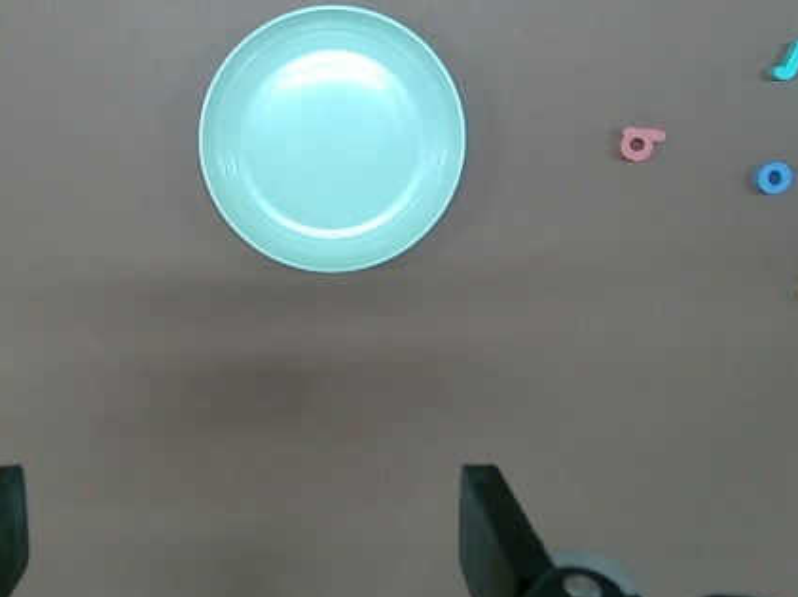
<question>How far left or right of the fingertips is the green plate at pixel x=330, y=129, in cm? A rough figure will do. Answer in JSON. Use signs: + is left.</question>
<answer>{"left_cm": -4}</answer>
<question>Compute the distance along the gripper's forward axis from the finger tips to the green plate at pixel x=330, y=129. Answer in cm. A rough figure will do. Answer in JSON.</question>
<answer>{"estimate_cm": 41}</answer>
